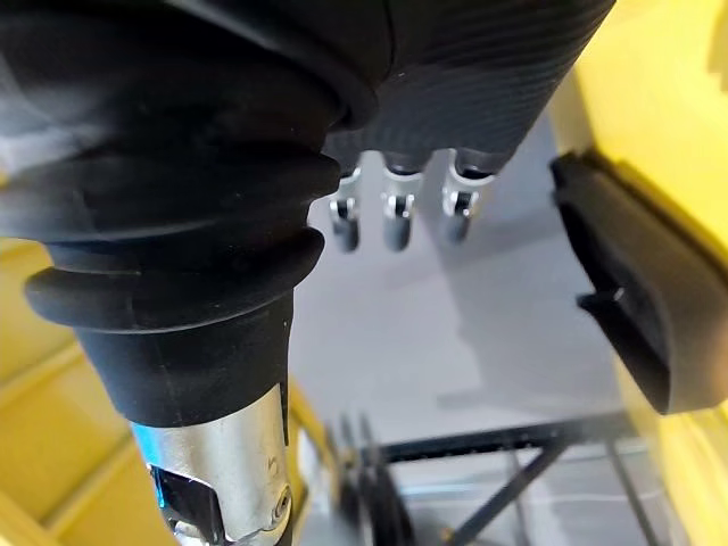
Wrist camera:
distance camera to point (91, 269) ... 5.9 centimeters
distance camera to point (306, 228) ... 7.8 centimeters
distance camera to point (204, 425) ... 8.6 centimeters
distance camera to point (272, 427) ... 9.7 centimeters
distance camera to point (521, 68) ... 7.4 centimeters
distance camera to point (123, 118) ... 4.5 centimeters
